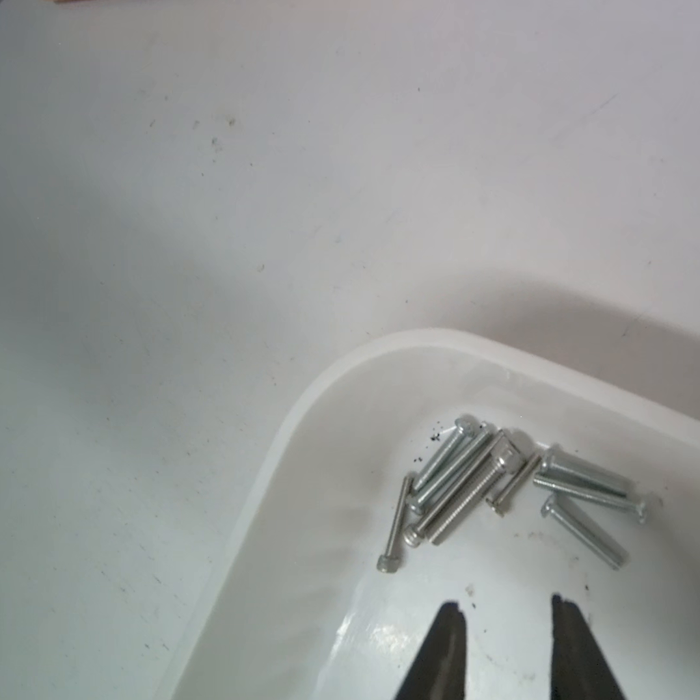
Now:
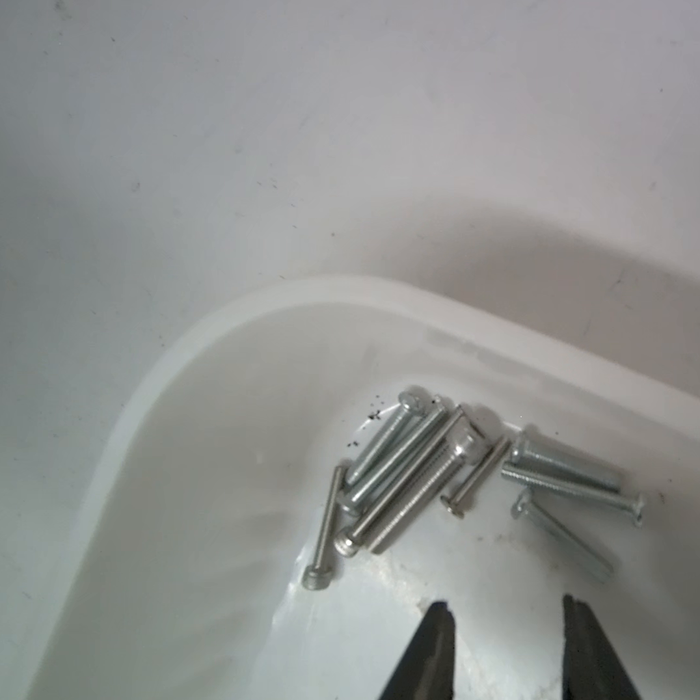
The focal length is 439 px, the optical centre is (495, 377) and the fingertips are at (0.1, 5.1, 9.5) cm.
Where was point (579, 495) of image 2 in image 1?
[594, 498]
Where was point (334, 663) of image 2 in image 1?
[397, 633]
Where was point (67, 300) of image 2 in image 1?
[205, 352]
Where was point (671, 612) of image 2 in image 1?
[667, 598]
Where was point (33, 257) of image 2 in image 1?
[182, 320]
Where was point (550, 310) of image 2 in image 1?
[572, 355]
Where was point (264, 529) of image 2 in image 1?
[350, 524]
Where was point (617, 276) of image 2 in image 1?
[623, 330]
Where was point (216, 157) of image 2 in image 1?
[322, 245]
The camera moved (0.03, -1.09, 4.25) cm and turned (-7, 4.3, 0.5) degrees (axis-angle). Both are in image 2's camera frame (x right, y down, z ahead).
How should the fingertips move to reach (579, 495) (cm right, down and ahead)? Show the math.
In image 1: (594, 498)
Lens distortion: small
Corrected for the turn = (594, 498) rotated by (7, -4.3, -0.5) degrees = (559, 440)
Shift in y = 440 - 495 = -55 px
Pixels from centre = 440 - 377 = 63 px
Depth = (focal length * move down - pixels from centre * move ahead) / shift = (439 * (-1.09) - 63 * 4.25) / (-55) = (-478.51 - 267.75) / (-55) = -746.26 / (-55) = 13.6 cm
Right of the camera: about 2.6 cm
Down from the camera: about 3.4 cm
From the fingertips = (right, down, depth) - fingertips = (2.6, 3.4, 13.6) - (0.1, 5.1, 9.5) = (2.5, -1.7, 4.1) cm
Is that point where the fingertips would close? no
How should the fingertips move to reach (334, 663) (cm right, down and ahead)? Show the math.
In image 1: (397, 633)
Lens distortion: small
Corrected for the turn = (397, 633) rotated by (7, -4.3, -0.5) degrees = (371, 570)
Shift in y = 570 - 663 = -93 px
Pixels from centre = 570 - 377 = 193 px
Depth = (focal length * move down - pixels from centre * move ahead) / shift = (439 * (-1.09) - 193 * 4.25) / (-93) = (-478.51 - 820.25) / (-93) = -1298.76 / (-93) = 14.0 cm
Right of the camera: about -5.2 cm
Down from the camera: about 8.5 cm
From the fingertips = (right, down, depth) - fingertips = (-5.2, 8.5, 14.0) - (0.1, 5.1, 9.5) = (-5.3, 3.4, 4.5) cm
Is that point where the fingertips would close? no
